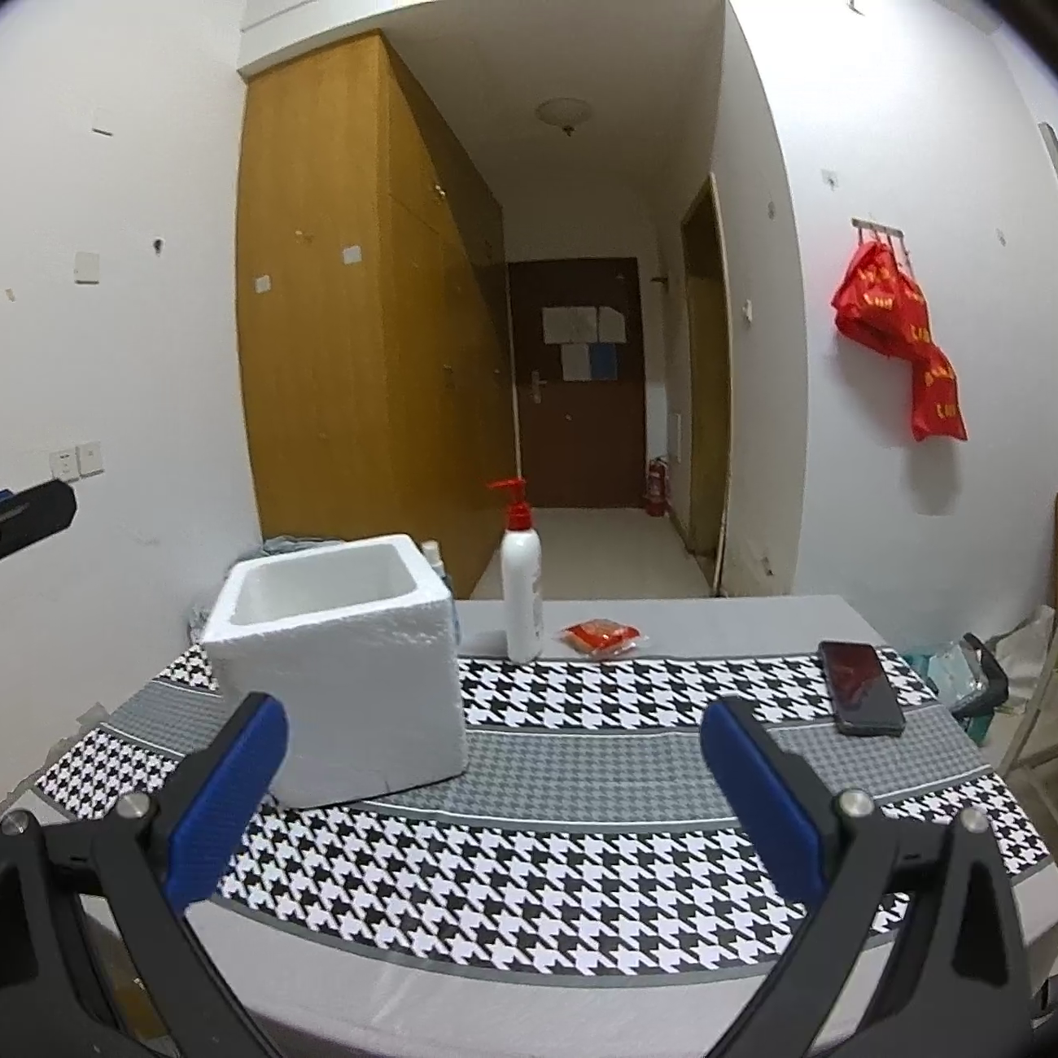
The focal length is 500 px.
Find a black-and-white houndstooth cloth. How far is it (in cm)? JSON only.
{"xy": [516, 902], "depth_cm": 26.4}
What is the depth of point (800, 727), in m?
0.382
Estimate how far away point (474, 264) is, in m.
2.585
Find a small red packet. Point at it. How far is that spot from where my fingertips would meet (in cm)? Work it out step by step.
Where the fingertips would meet: pixel (496, 691), depth ≈ 12.9 cm
Small red packet: pixel (597, 637), depth ≈ 55.1 cm
Ahead = object depth - fingertip depth = 55.1 - 12.9 = 42.2 cm
Right of the fingertips ≈ 11.8 cm
Down from the fingertips ≈ 5.8 cm
Total distance = √(ahead² + right² + down²) = √(42.2² + 11.8² + 5.8²) = 44.2 cm
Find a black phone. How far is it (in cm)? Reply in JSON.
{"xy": [864, 699], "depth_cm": 38.1}
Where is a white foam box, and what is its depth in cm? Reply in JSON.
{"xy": [339, 630], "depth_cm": 31.5}
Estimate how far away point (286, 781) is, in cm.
33.1
